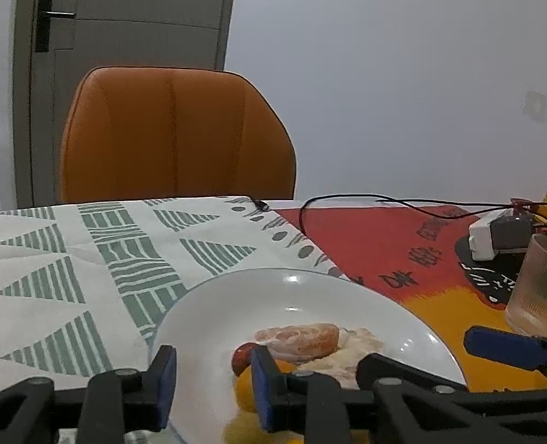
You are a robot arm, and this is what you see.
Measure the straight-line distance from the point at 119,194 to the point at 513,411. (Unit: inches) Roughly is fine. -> About 26 in
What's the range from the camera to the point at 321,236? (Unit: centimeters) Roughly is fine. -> About 50 cm
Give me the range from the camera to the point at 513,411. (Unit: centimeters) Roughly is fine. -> About 11 cm
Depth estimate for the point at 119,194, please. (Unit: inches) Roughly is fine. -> About 26 in
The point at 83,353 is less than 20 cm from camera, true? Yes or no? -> No
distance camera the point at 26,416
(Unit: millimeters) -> About 64 mm
